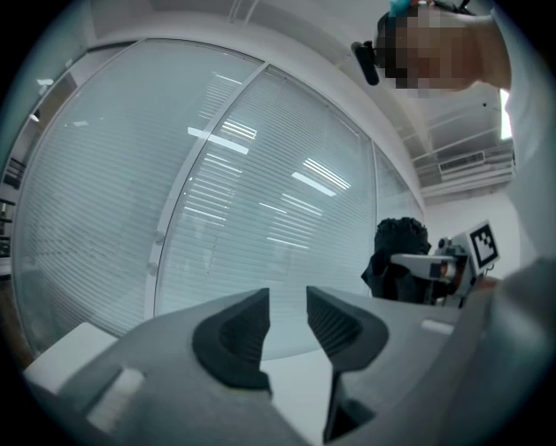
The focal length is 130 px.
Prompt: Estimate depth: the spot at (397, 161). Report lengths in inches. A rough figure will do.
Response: 61

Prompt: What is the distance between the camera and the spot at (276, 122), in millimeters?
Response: 631

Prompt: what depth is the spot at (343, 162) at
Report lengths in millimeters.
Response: 851

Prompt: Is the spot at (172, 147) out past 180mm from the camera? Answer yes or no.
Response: yes

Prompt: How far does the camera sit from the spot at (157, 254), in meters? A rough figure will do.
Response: 0.33

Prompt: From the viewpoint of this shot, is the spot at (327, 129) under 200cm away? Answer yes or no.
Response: yes

